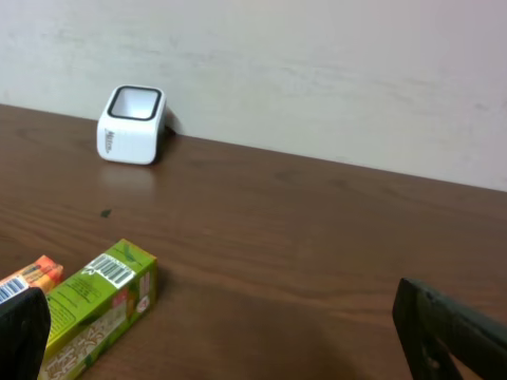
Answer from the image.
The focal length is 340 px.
Which side edge of the frame is the orange packet near 40,274 farthest from: left or right?

Right

If the camera image were mistakenly flipped horizontally, would the barcode near 110,268 appear to the right or left of the gripper?

Right

To get the green box near 104,299 out of the picture by the longest sideways route, do I slide it left or right?

Right

To find the green box near 104,299 in a copy of this photo rotated 180 degrees, should you look on the right or left?

Right

